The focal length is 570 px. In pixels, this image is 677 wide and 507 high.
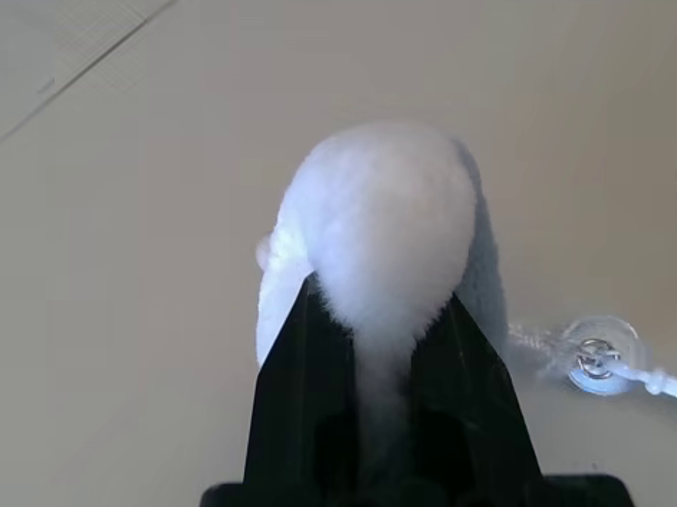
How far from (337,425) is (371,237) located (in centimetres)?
4.1

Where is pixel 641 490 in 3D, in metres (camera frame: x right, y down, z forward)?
(0.085, 0.067, 0.159)

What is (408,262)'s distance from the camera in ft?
0.369

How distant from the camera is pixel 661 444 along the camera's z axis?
16.3 cm

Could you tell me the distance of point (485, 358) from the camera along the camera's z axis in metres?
0.098

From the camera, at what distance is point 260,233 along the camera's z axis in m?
0.247

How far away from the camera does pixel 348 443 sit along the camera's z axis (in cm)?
9.2

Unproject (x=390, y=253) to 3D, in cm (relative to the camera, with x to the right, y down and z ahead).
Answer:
(1.0, 0.0, 11.3)

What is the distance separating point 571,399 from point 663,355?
3.1cm

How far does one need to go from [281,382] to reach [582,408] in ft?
0.392

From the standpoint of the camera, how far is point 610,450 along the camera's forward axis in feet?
0.545

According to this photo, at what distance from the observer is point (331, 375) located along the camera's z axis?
94mm

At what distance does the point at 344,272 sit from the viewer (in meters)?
0.114

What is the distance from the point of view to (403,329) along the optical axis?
0.351 ft

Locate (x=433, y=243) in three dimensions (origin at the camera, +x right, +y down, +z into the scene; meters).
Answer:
(0.019, -0.002, 0.116)

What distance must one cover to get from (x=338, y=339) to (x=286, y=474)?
30mm
